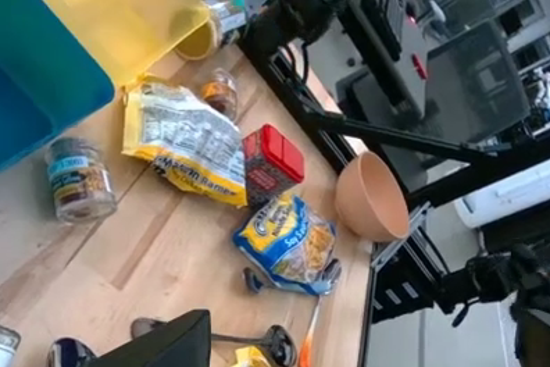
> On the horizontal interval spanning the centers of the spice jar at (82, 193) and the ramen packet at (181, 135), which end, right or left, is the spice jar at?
Left.
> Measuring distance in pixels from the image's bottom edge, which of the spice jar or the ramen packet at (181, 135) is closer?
The spice jar.
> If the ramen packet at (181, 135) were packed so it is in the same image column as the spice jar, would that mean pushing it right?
No.
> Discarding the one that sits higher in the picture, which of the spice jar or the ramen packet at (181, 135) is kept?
The spice jar.
